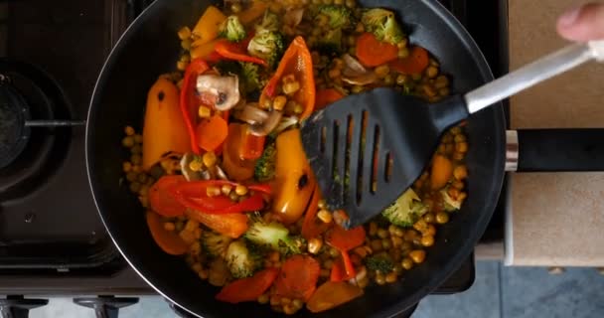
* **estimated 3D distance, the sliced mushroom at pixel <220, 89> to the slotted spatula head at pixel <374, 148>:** 12.7 cm.
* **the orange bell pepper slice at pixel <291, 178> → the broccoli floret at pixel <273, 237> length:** 4.3 cm.
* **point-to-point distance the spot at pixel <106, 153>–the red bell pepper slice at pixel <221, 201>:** 9.2 cm.
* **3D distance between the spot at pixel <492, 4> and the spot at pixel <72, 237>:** 36.2 cm.
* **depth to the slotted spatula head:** 62.1 cm.
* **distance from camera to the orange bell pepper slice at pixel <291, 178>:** 67.6 cm.
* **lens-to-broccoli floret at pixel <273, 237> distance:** 67.8 cm.
